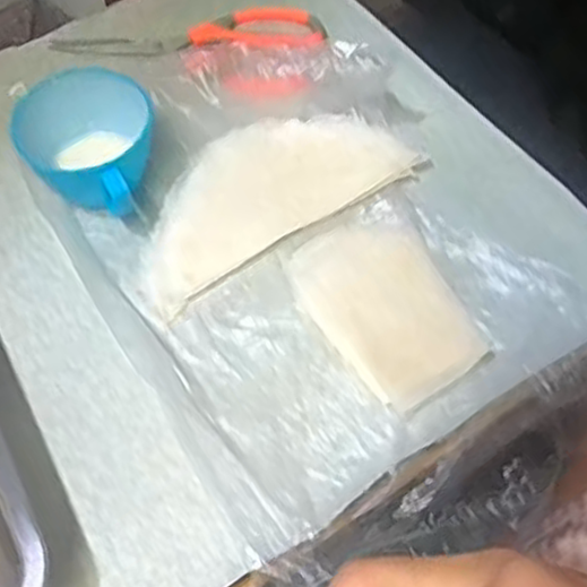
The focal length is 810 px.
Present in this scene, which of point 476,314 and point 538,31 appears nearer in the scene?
point 476,314

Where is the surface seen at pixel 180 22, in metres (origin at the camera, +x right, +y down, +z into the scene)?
(-0.088, -0.211, 0.632)

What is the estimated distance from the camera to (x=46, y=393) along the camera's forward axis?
474 mm

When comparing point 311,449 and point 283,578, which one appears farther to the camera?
point 311,449

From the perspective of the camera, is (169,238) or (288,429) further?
(169,238)

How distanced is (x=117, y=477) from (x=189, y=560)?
0.063 metres

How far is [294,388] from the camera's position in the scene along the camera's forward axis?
473 mm

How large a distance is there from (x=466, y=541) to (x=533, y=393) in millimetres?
91

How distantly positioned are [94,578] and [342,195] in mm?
278

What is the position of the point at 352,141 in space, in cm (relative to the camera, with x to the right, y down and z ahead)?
(4.1, -10.4, 55.8)

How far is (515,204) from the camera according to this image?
1.772ft

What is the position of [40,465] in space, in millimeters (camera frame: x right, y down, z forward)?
(-140, 95, 448)

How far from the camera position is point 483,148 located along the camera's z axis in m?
0.567

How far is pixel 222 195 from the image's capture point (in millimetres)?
536

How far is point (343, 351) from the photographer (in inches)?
18.67

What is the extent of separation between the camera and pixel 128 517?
1.427 ft

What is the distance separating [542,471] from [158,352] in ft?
0.761

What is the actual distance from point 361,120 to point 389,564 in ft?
1.213

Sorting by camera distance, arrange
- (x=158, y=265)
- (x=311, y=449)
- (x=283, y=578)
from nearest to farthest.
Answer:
1. (x=283, y=578)
2. (x=311, y=449)
3. (x=158, y=265)

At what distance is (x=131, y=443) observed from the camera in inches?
18.06

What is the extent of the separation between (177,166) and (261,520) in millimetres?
249

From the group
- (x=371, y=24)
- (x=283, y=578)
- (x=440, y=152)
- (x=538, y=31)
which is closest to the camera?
(x=283, y=578)

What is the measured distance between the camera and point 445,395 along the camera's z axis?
0.468 m
